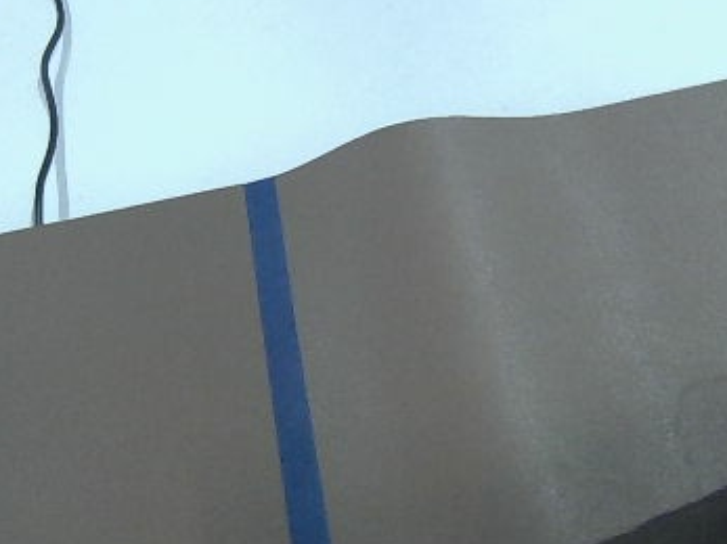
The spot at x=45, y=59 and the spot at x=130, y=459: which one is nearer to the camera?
The spot at x=130, y=459
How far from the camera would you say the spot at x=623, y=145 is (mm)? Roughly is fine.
About 297 mm
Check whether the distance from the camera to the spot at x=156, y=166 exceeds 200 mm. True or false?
True
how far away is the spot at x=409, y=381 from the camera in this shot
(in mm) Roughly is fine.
About 263 mm
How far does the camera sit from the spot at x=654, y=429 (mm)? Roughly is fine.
About 247 mm
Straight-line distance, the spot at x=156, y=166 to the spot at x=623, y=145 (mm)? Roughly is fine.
About 239 mm
